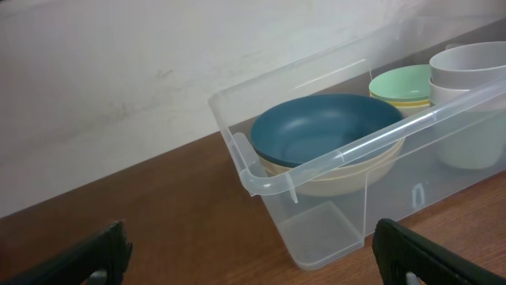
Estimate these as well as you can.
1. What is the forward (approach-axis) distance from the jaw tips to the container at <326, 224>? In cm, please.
About 11.9 cm
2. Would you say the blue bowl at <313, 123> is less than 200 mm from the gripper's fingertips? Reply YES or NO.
NO
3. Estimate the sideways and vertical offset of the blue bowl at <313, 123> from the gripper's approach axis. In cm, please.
Right 10.0 cm; down 8.9 cm
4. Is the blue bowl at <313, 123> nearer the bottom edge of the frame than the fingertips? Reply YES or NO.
NO
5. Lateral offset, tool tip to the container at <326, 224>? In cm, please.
Right 7.1 cm
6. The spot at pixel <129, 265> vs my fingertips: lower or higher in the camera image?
Lower
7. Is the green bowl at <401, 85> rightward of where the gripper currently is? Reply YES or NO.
YES
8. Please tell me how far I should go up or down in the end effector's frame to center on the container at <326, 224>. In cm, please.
Down 10.9 cm
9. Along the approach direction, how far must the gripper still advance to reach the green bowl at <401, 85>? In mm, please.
About 363 mm
